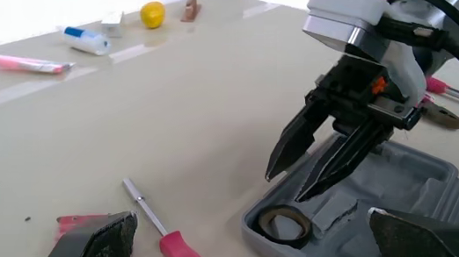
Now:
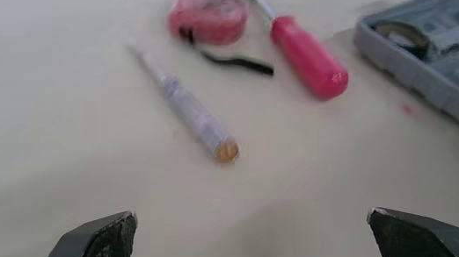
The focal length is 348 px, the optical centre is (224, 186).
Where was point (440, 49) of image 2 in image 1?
[323, 230]
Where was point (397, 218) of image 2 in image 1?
on the gripper
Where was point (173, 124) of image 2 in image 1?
out of view
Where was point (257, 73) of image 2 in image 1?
out of view
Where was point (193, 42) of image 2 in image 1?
out of view
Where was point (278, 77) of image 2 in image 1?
out of view
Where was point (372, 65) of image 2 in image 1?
out of view
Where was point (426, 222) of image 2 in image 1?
on the gripper
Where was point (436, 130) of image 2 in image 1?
out of view
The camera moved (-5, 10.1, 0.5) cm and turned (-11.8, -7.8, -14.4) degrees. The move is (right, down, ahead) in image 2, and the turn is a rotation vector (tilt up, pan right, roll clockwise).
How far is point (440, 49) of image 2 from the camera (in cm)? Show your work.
Match in image 1: (323, 230)
Lens distortion: small
With the camera's turn undone = (323, 230) rotated by (11.8, 7.8, 14.4) degrees = (369, 189)
Parallax in y = 189 - 49 = 140 px
Pixels from centre = 189 - 186 = 3 px
Depth = (focal length * move down - pixels from centre * move ahead) / parallax = (348 * 10.1 - 3 * 0.5) / 140 = (3514.8 - 1.5) / 140 = 3513.3 / 140 = 25.1 cm
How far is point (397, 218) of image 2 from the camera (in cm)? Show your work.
Match in image 1: it moves with the camera, so can't triangulate
Estimated depth ~ 9.0 cm
